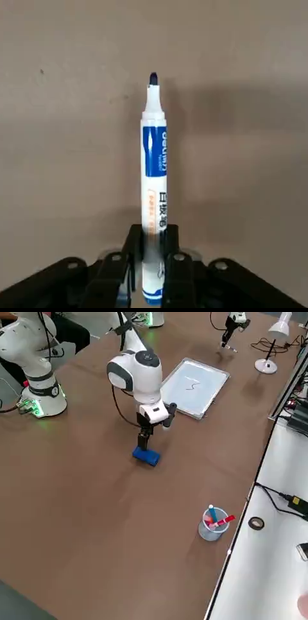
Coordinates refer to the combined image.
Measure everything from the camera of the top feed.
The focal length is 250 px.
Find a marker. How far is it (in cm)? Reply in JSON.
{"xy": [154, 186], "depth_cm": 13.7}
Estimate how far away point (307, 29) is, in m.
0.154
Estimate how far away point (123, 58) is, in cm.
15.9
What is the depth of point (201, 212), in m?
0.181
